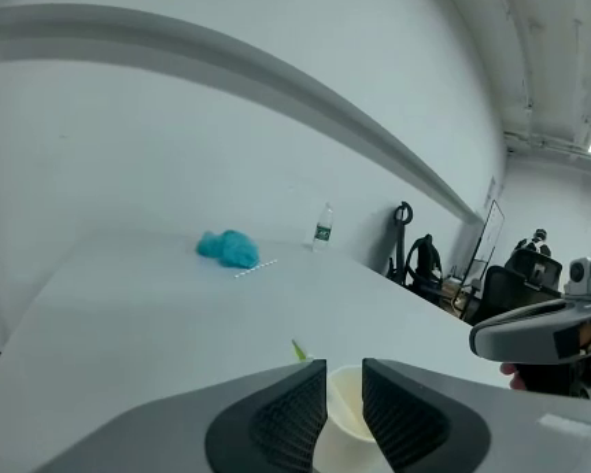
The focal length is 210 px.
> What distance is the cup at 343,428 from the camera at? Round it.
11 cm
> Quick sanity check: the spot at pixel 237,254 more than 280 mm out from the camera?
yes
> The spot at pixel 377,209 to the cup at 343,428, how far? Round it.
144 cm
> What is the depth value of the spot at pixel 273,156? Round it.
96 cm
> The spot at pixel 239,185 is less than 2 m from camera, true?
yes
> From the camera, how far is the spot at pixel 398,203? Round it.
151 cm
